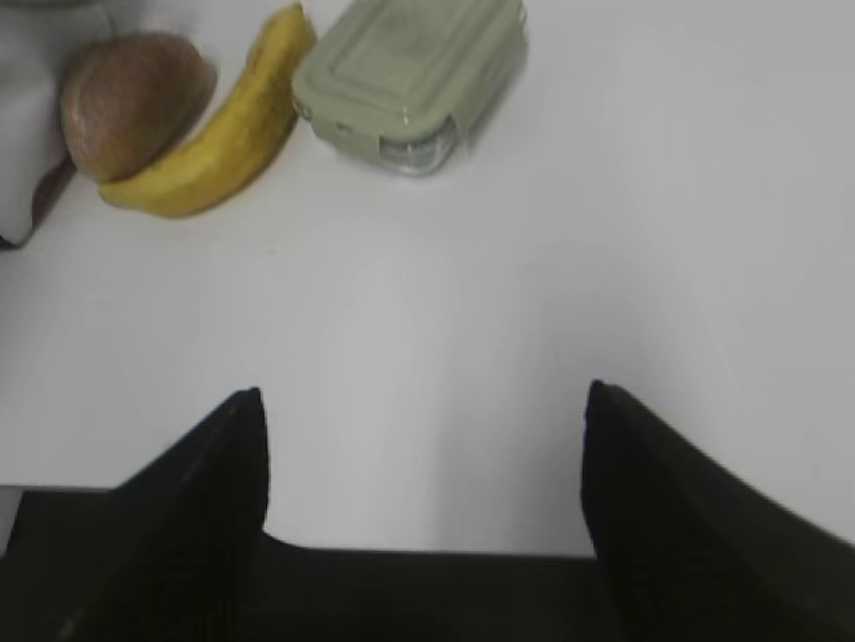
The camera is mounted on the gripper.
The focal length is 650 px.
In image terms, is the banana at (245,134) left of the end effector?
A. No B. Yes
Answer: B
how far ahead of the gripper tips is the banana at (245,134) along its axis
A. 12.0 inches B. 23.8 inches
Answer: A
